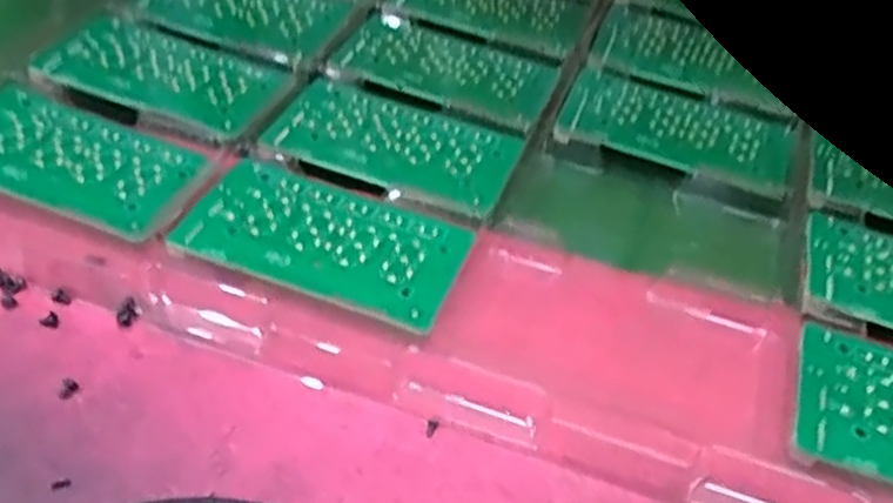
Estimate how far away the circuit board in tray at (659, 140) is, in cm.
40.6
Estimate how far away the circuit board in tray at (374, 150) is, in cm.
37.8
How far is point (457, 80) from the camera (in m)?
0.426
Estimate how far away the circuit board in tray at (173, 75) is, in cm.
40.4
